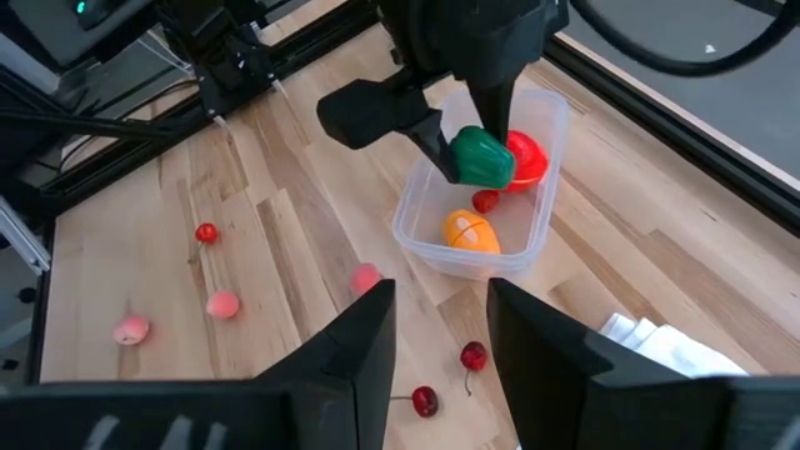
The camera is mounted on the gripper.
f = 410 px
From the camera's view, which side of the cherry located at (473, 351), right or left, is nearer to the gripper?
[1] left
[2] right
1
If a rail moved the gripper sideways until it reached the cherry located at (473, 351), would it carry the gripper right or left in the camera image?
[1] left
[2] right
2
